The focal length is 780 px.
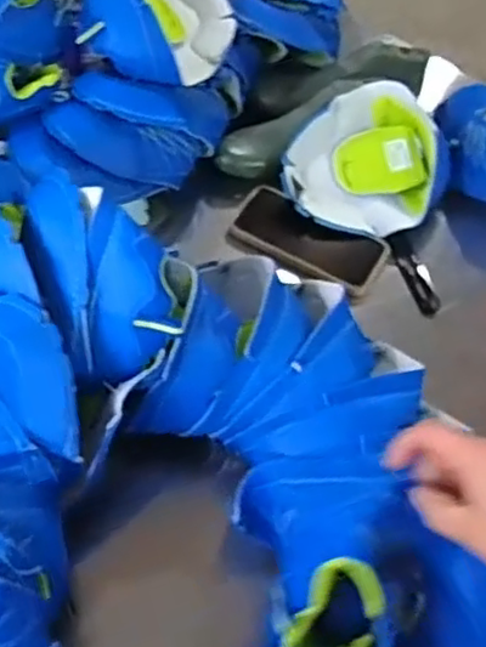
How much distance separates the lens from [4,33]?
724 mm

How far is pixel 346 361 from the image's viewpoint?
63.2 cm

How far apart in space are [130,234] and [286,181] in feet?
1.011

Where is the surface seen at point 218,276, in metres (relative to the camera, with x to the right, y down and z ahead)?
(-0.024, -0.044, 0.707)

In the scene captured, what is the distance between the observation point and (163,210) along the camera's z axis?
2.877 feet

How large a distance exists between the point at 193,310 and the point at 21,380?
149 mm

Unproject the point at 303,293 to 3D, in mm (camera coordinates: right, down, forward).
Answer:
(52, -29, 705)

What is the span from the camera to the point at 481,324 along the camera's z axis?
88.0cm

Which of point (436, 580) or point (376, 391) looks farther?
point (376, 391)

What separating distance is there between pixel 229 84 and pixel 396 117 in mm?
193

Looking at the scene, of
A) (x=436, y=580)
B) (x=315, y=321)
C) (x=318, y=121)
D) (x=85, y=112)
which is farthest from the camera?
(x=318, y=121)

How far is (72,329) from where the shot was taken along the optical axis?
0.580 metres

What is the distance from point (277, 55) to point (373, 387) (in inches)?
19.10

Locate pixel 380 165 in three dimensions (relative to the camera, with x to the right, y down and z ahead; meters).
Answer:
(0.152, -0.178, 0.872)

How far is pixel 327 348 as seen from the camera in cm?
63.4

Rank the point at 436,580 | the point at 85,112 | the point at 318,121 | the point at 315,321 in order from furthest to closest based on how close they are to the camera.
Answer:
the point at 318,121, the point at 85,112, the point at 315,321, the point at 436,580

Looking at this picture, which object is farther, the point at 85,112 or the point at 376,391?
the point at 85,112

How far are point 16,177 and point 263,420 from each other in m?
0.348

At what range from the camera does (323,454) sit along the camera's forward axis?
59.8 centimetres

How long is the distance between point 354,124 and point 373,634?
21.97 inches

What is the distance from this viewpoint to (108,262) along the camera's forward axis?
1.889ft

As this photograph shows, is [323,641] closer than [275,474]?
Yes

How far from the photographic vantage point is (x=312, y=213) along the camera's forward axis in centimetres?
84.2
